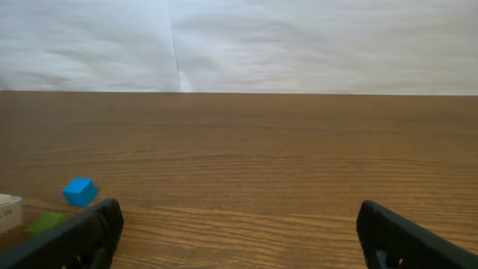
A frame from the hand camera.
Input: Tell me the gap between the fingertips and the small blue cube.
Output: about 30.6cm
